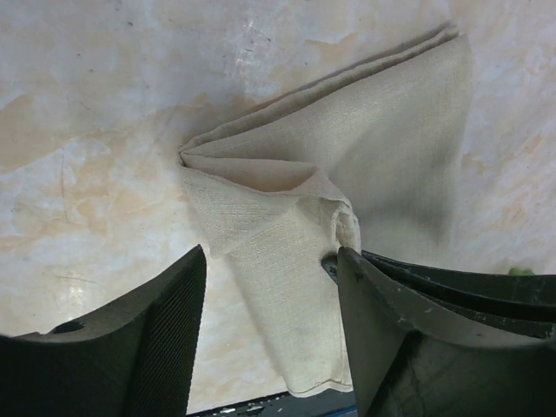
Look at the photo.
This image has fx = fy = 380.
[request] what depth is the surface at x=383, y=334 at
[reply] Around 0.088 metres.
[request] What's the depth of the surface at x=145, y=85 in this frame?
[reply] Around 0.159 metres.
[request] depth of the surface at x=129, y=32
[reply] Around 0.146 metres.
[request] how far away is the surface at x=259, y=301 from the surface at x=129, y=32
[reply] Around 0.170 metres.
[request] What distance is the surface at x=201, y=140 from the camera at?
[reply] Around 0.182 metres.
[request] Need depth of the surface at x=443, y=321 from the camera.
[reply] Around 0.078 metres.
